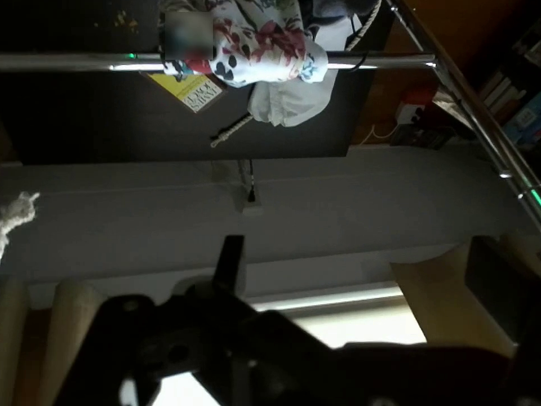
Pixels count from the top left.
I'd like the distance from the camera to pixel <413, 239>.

1587 mm

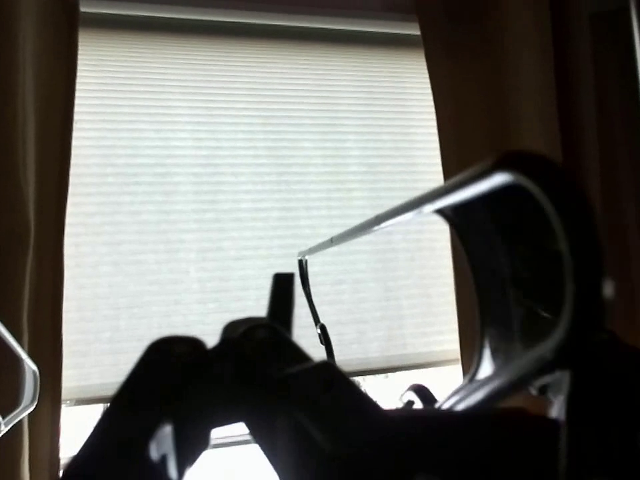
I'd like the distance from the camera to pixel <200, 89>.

1207 mm

